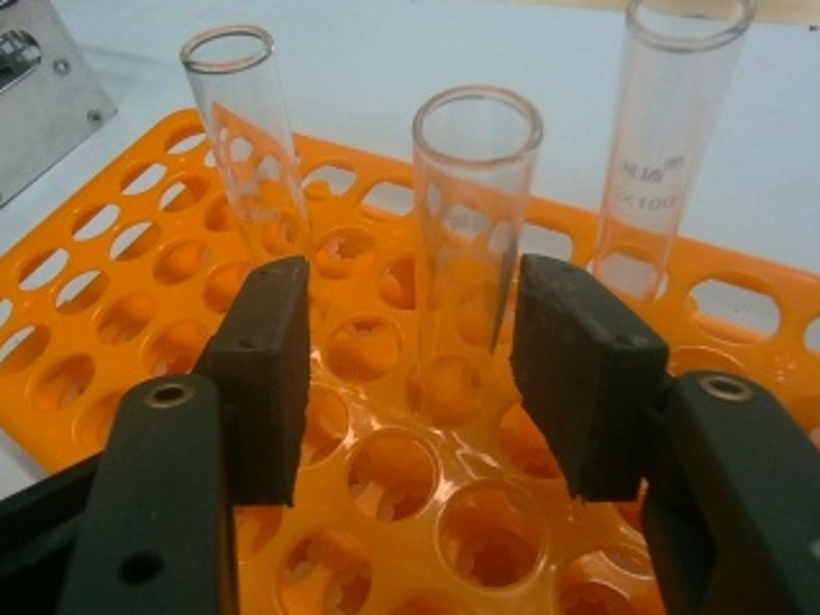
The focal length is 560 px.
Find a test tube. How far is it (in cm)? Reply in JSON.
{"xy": [229, 62], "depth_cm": 8.7}
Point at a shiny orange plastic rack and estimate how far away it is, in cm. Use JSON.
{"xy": [436, 526], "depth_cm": 10.4}
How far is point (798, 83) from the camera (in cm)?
22.3
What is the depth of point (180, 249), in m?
0.170
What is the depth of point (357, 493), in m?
0.113
